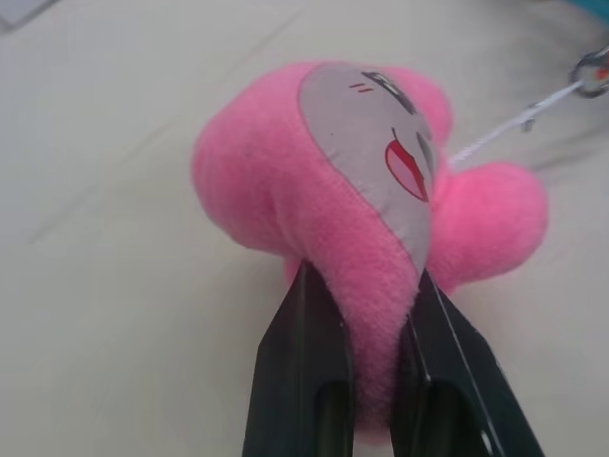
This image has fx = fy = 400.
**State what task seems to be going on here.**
The gripper seems to be picking up or moving a pink plush toy.

**Do you think the point at [314, 170] or the point at [493, 256] is closer to the camera?**
point at [314, 170]

**Give me the range from the camera to the small pink plush toy at [341, 179]. Give it in inches. Just the number.**
2.7

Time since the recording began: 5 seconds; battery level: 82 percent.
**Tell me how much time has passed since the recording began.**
5 seconds

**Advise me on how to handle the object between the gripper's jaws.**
Grip it gently; it's soft.

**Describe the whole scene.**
A dark two-jawed gripper is squeezing a fuzzy pink plush toy with a grey face and a red mouth above a pale, plain surface. A white cord runs from the toy toward a metal ring at the upper right. Part of a teal object shows in the top right corner.

**Depth comparison between the point at [367, 268] and the point at [502, 249]: which is farther?**
point at [502, 249]

